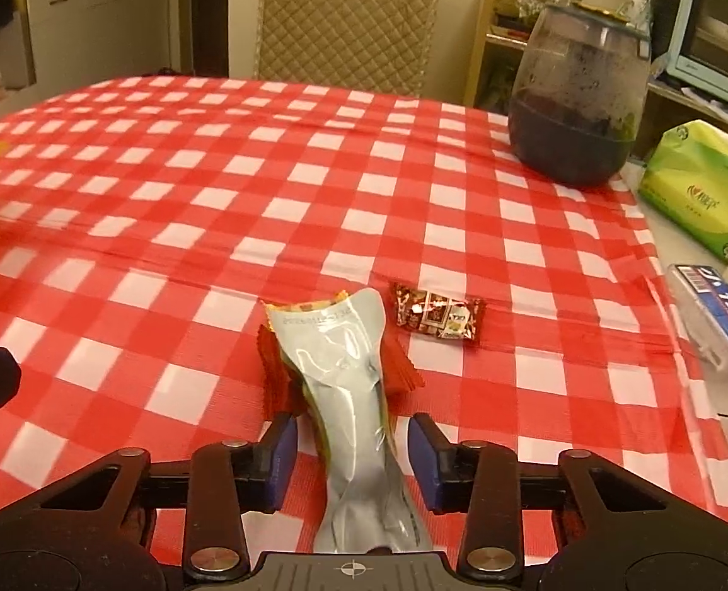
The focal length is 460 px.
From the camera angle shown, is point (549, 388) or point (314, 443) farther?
point (549, 388)

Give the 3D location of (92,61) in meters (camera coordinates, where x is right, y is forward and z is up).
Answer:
(-1.510, 2.085, 1.331)

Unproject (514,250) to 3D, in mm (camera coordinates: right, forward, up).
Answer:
(102, 308, 31)

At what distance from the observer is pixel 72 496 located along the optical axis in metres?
0.068

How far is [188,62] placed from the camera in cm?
290.2

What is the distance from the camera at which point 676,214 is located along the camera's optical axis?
383mm

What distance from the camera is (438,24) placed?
1.128m

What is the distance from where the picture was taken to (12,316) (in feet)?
0.723

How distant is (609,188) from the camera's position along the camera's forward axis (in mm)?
413

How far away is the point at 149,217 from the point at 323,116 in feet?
0.777

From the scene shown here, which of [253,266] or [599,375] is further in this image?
[253,266]

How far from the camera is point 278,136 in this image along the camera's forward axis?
1.363 feet

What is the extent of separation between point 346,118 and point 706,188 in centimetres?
37.1

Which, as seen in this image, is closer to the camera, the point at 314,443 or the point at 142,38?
the point at 314,443

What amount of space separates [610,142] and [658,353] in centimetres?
21.8

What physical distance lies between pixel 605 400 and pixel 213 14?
3.383m

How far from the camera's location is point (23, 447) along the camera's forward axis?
16.4 centimetres

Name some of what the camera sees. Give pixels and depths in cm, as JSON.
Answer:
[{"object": "silver snack pouch", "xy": [348, 379], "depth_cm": 17.1}]
